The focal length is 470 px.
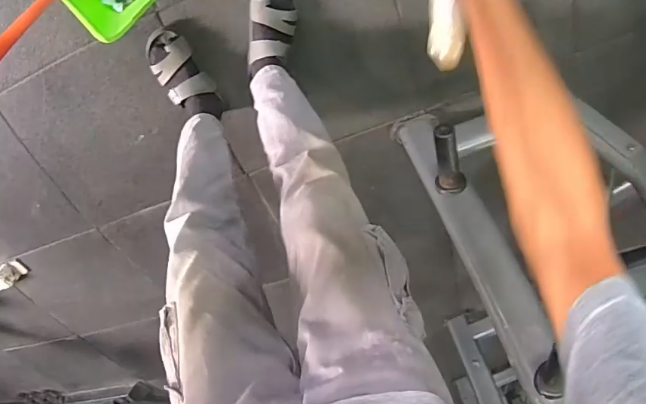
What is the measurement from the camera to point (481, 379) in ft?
6.088

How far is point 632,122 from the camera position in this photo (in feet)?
4.819

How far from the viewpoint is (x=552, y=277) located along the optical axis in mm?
300

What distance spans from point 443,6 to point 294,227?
0.367 meters

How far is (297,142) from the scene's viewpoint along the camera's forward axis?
748 millimetres

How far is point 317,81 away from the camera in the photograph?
3.431 ft

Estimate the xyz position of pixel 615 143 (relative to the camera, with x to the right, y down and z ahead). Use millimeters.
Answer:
(687, -112, 933)

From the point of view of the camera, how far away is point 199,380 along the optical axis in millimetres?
519

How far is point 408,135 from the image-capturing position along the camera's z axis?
46.04 inches

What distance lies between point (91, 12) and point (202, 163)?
36.7 centimetres

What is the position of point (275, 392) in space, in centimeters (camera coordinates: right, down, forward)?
(-5.4, 22.3, 50.9)

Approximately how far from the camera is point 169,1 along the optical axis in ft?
2.919

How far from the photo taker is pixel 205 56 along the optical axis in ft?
3.305

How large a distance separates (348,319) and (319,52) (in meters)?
0.666

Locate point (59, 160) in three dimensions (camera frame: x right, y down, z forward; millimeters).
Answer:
(-686, -86, 1075)
